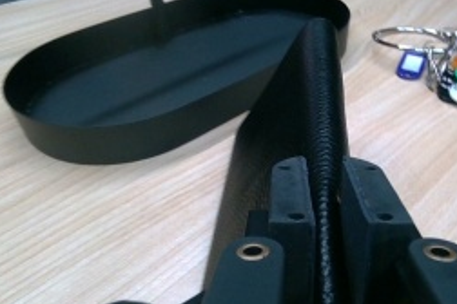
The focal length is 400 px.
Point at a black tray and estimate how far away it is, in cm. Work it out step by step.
Location: (120, 91)
Edge pixels: (20, 124), (349, 15)
Span in the image = √((349 − 20)² + (124 − 15)²) = 347 px
Real span ≈ 28.0 cm
Distance from the camera = focal length × real span / span in the image = 400 × 28.0 / 347 = 32.3 cm
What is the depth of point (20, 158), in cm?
25.5
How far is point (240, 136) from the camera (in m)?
0.24
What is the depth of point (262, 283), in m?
0.06
